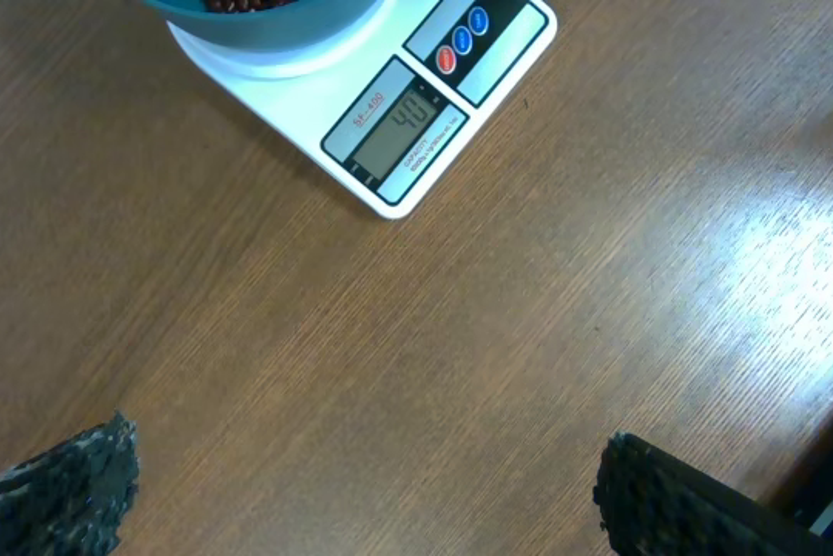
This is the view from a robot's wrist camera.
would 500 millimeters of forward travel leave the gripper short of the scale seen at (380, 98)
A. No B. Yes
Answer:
A.
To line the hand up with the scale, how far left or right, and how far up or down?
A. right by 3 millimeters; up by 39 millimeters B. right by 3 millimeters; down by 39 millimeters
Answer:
A.
